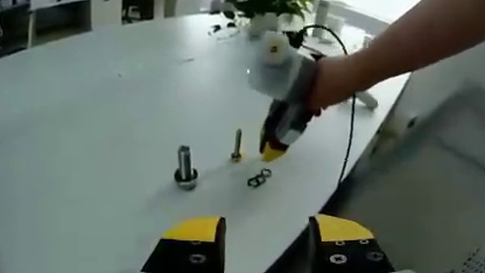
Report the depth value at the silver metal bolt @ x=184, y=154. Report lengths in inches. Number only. 12.5
